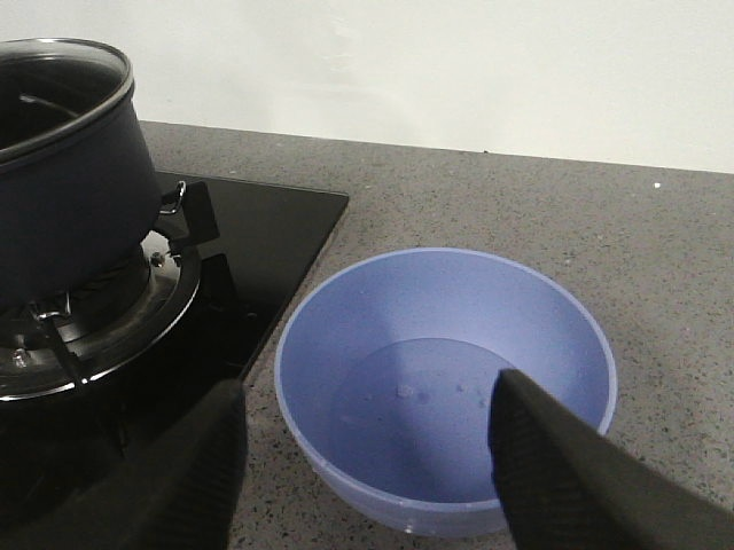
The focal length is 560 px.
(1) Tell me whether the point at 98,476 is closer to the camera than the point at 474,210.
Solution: Yep
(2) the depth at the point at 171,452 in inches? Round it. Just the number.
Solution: 3
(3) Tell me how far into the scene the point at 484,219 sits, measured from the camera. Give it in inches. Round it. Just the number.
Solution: 18
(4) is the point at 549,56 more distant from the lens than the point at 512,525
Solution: Yep
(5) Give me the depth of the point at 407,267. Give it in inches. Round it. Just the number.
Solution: 12
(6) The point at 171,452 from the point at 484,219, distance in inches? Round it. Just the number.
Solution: 15
